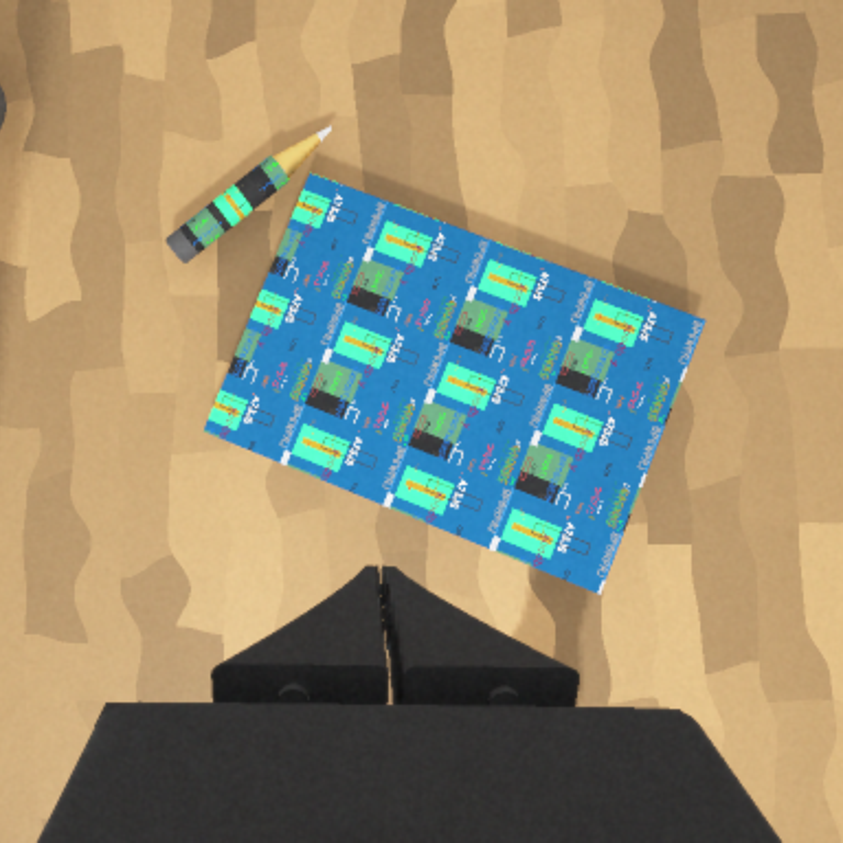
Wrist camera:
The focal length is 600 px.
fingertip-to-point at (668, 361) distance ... 27.4 cm
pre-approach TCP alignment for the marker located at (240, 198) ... 7.3 cm left; 10.0 cm up
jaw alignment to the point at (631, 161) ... 16.7 cm right; 12.2 cm up
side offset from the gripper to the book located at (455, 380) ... 5.5 cm right
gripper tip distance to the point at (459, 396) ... 21.7 cm
